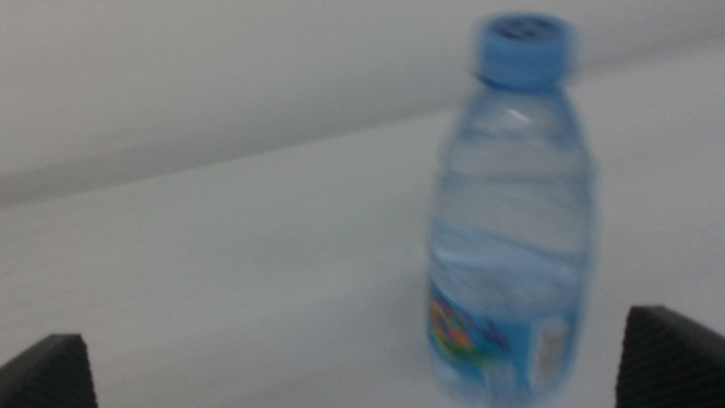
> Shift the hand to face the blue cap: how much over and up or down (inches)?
2.4 inches right / 1.6 inches up
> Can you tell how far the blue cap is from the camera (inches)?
8.8 inches
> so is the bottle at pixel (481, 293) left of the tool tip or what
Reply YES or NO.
NO
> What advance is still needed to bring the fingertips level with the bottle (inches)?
5.2 inches
